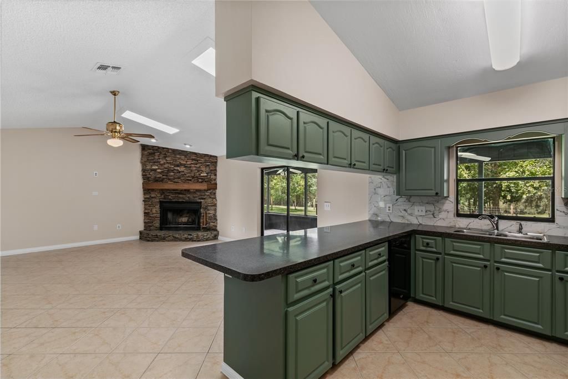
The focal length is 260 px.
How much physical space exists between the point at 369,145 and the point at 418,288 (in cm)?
177

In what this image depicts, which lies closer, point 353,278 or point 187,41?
point 353,278

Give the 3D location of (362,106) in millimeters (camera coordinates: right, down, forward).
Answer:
(889, -933, 2963)

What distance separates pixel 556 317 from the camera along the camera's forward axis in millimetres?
2303

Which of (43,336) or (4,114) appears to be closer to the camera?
(43,336)

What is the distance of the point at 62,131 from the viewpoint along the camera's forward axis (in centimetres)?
616

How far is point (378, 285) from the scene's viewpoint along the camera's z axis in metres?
2.44

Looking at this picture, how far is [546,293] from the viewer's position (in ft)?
7.68

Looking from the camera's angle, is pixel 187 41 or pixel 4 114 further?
pixel 4 114

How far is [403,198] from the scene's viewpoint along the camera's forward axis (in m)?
3.75

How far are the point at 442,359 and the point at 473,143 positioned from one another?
241 centimetres

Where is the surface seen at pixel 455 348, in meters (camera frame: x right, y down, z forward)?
(1.49, 1.38, 2.27)

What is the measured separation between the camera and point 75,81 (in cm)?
349

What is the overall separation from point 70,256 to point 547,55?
806 centimetres

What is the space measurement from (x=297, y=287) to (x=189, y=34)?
2.55m

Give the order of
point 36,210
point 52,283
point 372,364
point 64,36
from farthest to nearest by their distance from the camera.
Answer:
1. point 36,210
2. point 52,283
3. point 64,36
4. point 372,364

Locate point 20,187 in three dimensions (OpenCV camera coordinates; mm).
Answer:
(-5752, -42, 5715)

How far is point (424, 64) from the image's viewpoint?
275cm

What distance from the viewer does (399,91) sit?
334 cm

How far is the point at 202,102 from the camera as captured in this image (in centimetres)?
402

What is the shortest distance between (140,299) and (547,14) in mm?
4959

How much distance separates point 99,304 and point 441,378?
3635 millimetres

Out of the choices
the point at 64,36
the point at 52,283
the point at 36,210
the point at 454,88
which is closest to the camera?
the point at 64,36
